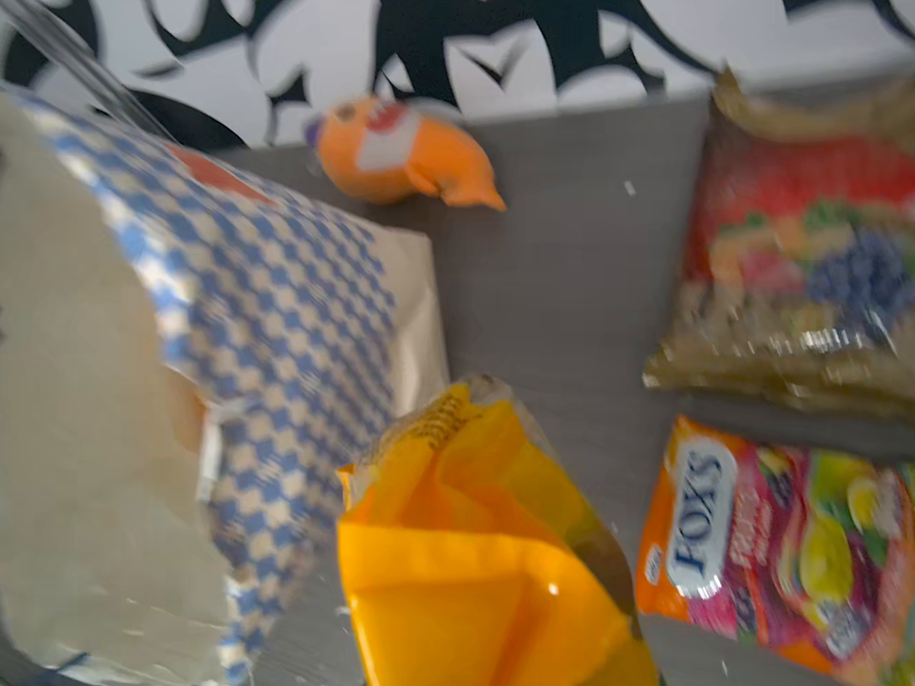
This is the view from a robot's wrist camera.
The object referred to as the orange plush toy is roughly 0.195 m long.
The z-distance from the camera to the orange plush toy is 0.480 m.
